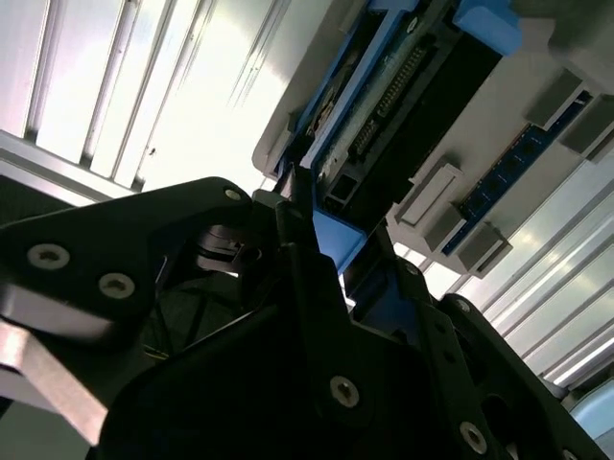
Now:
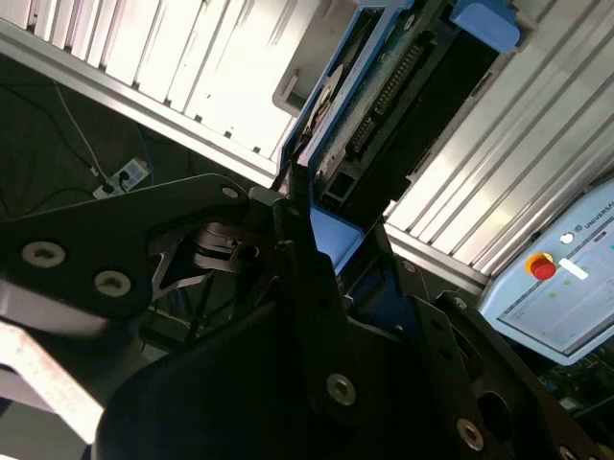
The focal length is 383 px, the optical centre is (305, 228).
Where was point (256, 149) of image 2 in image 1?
hidden
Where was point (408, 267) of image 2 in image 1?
on the gripper
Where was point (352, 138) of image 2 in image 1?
moved
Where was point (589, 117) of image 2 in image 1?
out of view
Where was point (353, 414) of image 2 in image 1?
on the gripper
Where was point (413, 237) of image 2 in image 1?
hidden
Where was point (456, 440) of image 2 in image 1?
on the gripper
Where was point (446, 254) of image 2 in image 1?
hidden
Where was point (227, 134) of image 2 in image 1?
hidden
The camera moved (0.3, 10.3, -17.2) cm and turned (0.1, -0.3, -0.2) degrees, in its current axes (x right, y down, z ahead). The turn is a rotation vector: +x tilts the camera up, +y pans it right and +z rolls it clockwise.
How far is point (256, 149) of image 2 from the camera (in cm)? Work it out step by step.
Same point in image 1: hidden, so can't triangulate
Depth ≈ 48.7 cm
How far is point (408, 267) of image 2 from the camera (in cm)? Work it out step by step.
Same point in image 1: it moves with the camera, so can't triangulate
Depth ≈ 12.4 cm
